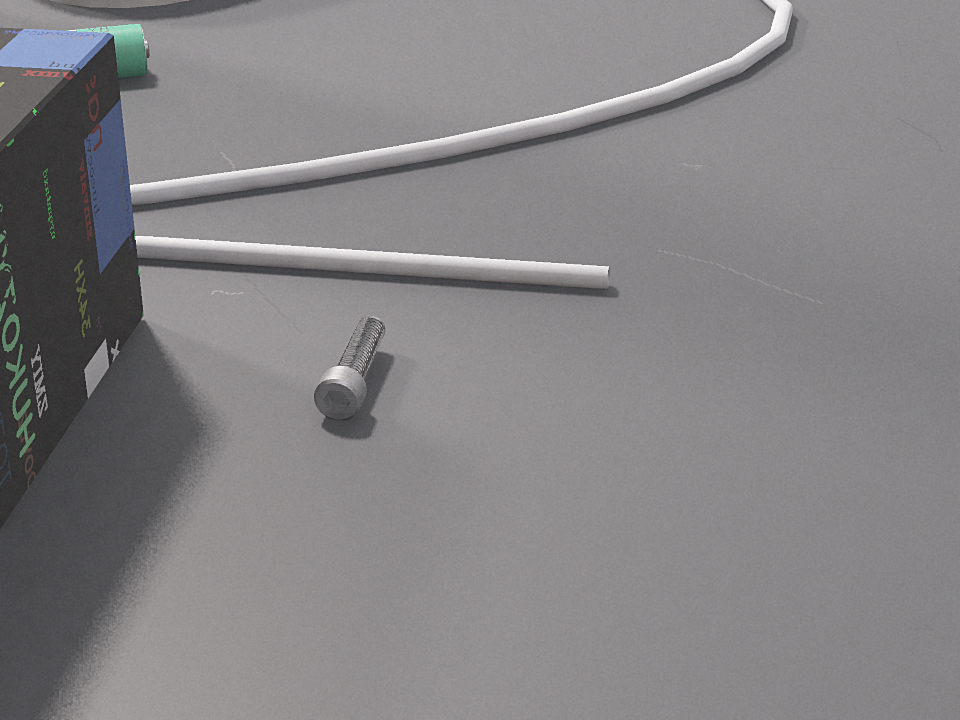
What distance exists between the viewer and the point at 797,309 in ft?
1.30

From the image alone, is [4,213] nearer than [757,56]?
Yes

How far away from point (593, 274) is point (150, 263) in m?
0.10

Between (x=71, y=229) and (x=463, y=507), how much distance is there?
0.09 m

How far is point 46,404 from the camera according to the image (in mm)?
342

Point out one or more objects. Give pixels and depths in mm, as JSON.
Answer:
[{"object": "bolt", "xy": [351, 371], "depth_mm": 356}]

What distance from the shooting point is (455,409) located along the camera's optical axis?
1.183 feet

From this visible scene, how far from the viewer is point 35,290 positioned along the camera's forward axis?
0.33 metres

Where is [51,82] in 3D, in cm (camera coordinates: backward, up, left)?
(-33.9, 5.1, 7.8)

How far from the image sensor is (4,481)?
12.78 inches

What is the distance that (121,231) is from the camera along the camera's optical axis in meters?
0.38

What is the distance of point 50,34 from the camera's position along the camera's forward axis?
1.188 ft

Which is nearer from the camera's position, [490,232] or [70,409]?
[70,409]

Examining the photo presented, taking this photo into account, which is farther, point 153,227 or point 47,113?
point 153,227

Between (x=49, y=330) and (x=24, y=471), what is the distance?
0.03 meters

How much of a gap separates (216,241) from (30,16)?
189mm

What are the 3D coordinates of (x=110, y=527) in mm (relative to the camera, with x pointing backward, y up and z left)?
(-326, -30, 65)

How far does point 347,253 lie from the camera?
1.347 ft
